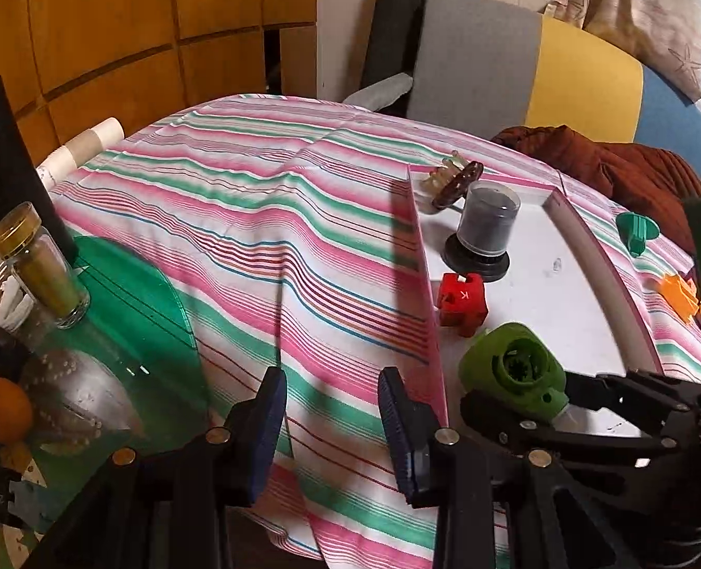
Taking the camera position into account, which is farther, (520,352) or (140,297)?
(140,297)

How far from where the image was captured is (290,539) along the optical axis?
0.120m

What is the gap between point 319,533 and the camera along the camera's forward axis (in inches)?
4.81

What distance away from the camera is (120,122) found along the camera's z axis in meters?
0.508

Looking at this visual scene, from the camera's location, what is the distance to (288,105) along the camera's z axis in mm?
534

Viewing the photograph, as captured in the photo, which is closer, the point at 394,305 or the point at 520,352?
the point at 520,352

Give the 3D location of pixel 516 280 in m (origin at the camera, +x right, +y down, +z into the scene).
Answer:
(0.138, -0.004, 0.240)

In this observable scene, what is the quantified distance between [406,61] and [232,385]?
1123 millimetres

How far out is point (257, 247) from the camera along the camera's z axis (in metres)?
0.250

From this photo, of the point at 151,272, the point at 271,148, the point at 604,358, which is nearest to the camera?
the point at 604,358

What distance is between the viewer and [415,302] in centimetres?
22.3

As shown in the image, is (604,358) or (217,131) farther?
(217,131)

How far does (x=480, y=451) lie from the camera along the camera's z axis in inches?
2.69

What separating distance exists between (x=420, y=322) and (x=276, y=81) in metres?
1.126

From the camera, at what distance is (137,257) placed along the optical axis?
23.9 cm

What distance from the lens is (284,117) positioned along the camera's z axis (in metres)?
0.484

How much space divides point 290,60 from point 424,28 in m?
0.522

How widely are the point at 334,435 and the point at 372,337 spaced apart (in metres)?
0.069

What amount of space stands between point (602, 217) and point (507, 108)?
0.642 meters

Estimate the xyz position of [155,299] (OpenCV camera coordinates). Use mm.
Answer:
(-146, 11, 209)

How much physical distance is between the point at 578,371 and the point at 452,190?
0.184 metres

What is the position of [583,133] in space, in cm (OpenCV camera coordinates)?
(72.4, -46.4, 70.7)

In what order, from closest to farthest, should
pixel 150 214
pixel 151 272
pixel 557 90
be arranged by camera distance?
pixel 151 272, pixel 150 214, pixel 557 90
